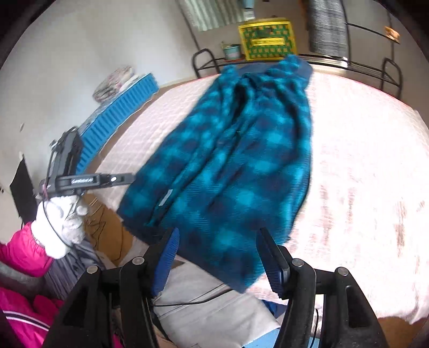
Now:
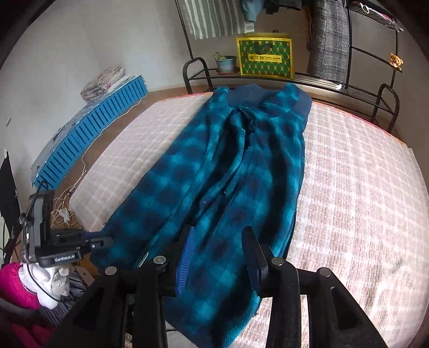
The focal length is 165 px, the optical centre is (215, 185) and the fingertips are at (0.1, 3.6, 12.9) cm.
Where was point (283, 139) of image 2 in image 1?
[288, 93]
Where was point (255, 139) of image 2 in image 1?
[262, 94]
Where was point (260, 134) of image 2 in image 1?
[266, 90]
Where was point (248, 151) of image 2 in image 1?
[258, 102]
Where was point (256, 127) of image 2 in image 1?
[262, 86]
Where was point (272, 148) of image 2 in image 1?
[279, 98]
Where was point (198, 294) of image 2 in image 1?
[214, 219]
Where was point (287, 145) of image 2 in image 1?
[291, 96]
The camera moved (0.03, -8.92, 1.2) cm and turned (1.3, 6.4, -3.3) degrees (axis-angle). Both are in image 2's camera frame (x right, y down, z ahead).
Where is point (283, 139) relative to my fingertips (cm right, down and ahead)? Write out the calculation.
Match in image 1: (288, 93)
Lens distortion: too large to triangulate
Depth by eye ≈ 28.4 cm
Right of the camera ≈ 12.9 cm
Down from the camera ≈ -8.6 cm
From the fingertips = (right, down, depth) - fingertips = (12.9, -8.6, 28.4) - (0.1, 3.6, 12.9) = (12.8, -12.2, 15.5) cm
Is that point where the fingertips would close? no
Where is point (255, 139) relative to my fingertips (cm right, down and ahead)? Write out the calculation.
Match in image 1: (262, 94)
Lens distortion: too large to triangulate
Depth by eye ≈ 29.5 cm
Right of the camera ≈ 7.6 cm
Down from the camera ≈ -8.7 cm
From the fingertips = (right, down, depth) - fingertips = (7.6, -8.7, 29.5) - (0.1, 3.6, 12.9) = (7.5, -12.3, 16.6) cm
Is that point where the fingertips would close? no
